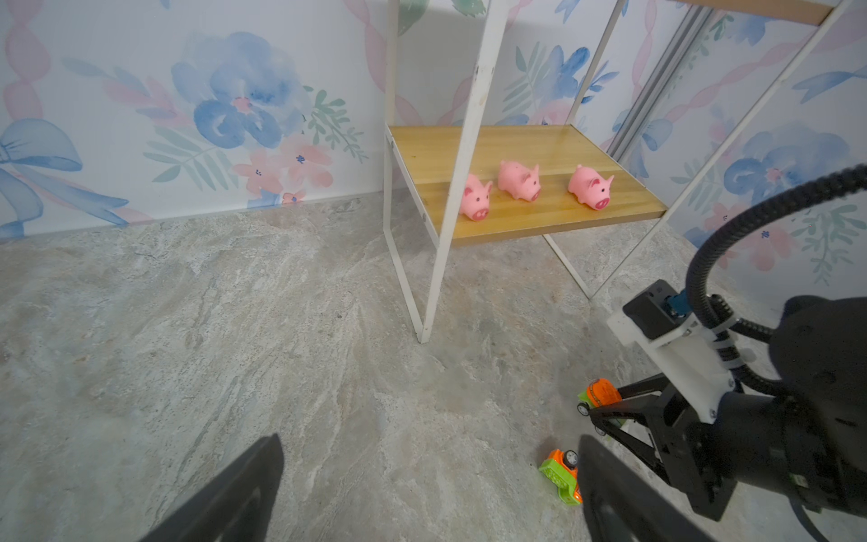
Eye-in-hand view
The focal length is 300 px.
Question: is the pink pig at [588, 185] thinner than 0.03 metres across
Answer: No.

Question: Compute the depth of the pink pig at [588, 185] in camera coordinates. No need to be exact.
Answer: The camera is separated from the pink pig at [588, 185] by 0.32 metres.

